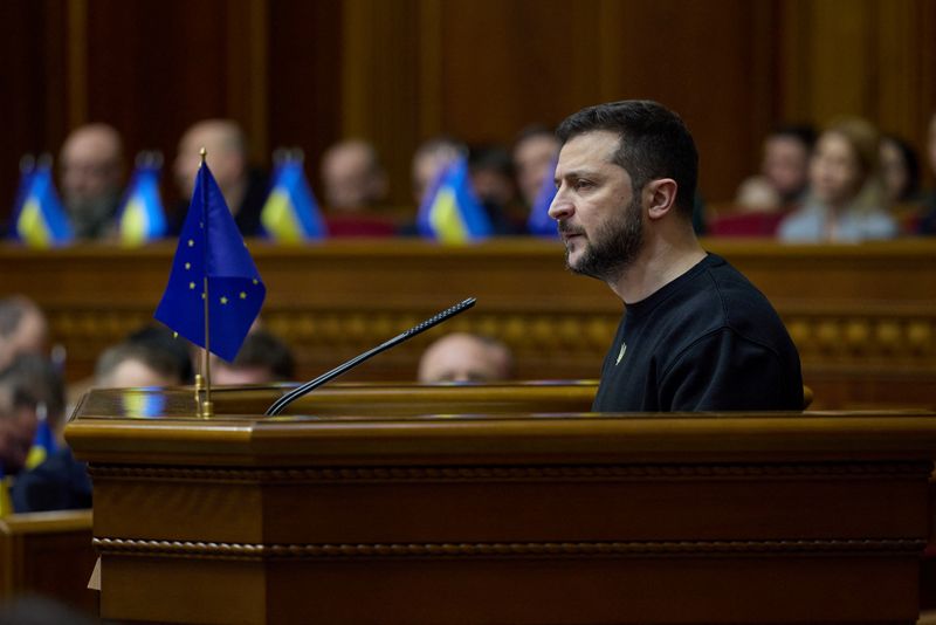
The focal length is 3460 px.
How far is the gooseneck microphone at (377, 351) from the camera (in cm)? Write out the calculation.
Edges: (265, 413), (474, 297)
Actual span across the line of sight ≈ 34.1 cm
Span in pixels = sqrt((474 - 265)^2 + (413 - 297)^2) = 239 px
Distance from the camera = focal length * actual span / span in pixels = 3460 * 34.1 / 239 = 493.7 cm
